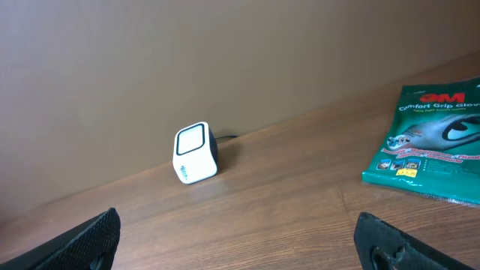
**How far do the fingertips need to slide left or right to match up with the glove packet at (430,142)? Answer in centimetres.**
right by 27.0

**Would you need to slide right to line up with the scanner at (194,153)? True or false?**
false

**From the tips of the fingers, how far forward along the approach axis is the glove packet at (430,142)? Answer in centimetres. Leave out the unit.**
23.3

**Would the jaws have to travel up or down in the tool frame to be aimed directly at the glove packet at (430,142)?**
down

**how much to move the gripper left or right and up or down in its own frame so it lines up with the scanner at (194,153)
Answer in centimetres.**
left by 9.4 and down by 18.0

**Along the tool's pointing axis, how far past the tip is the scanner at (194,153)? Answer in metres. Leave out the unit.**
0.380

